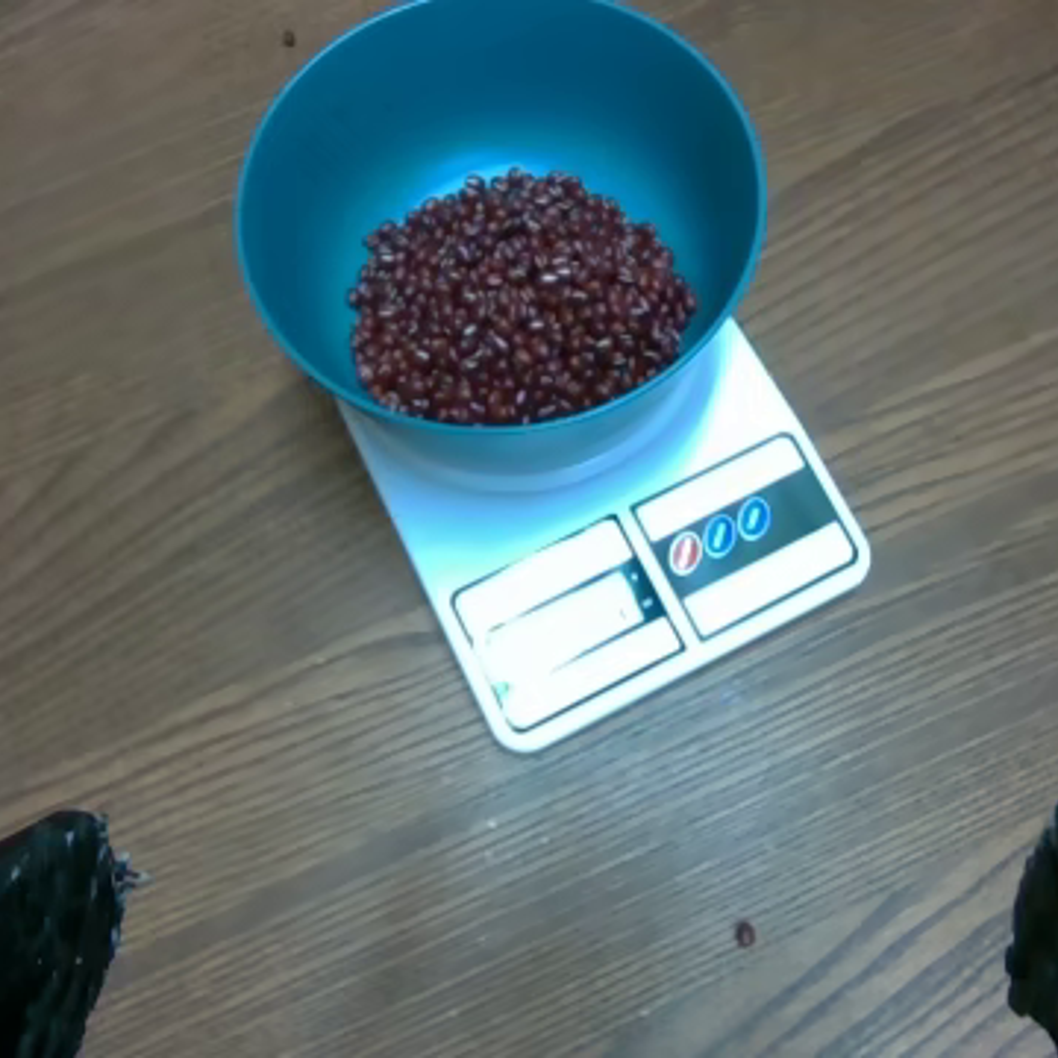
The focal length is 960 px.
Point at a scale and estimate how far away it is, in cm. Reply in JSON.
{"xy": [621, 562], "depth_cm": 34.8}
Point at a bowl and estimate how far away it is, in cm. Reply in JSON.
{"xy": [471, 86], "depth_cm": 35.2}
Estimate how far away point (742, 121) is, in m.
0.307
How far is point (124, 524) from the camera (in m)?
0.378
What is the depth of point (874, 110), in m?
0.435
